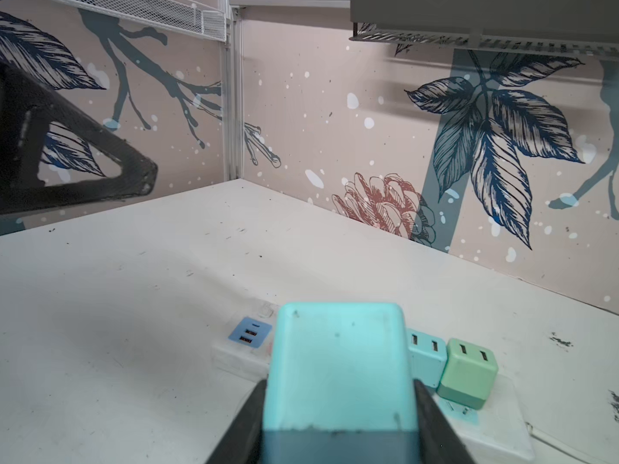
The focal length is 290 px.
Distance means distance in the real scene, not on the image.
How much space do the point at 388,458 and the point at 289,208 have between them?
639 millimetres

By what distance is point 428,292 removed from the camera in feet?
1.477

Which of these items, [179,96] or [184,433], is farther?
[179,96]

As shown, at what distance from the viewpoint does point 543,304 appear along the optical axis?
443mm

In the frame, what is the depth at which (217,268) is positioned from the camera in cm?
46.5

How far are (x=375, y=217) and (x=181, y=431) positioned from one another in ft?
1.783

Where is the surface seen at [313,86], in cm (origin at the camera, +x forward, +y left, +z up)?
(69.6, -1.3, 32.8)

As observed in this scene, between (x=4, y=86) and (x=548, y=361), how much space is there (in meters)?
0.528

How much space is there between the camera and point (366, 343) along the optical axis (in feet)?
0.271

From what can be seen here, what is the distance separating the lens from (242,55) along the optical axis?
0.783m

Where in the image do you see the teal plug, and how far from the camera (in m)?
[337, 354], 0.082 m

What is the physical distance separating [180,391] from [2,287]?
0.282 meters

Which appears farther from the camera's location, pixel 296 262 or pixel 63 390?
pixel 296 262

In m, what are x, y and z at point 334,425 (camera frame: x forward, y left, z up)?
(0.073, -0.007, -0.045)

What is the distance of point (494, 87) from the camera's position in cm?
49.0

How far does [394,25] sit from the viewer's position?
0.418m

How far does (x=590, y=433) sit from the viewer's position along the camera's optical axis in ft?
0.867

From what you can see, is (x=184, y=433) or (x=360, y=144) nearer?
(x=184, y=433)
